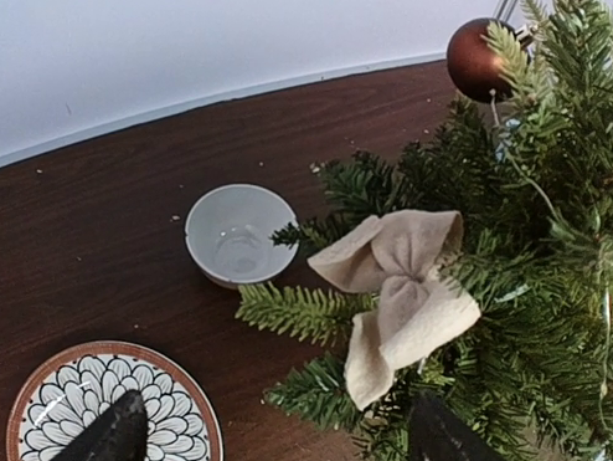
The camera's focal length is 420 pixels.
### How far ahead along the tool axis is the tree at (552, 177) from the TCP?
That'd be 5.7 centimeters.

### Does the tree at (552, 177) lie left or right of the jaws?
Hmm, right.

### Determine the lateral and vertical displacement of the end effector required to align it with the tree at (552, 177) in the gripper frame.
You'd move 9.8 centimeters to the right and 4.2 centimeters up.

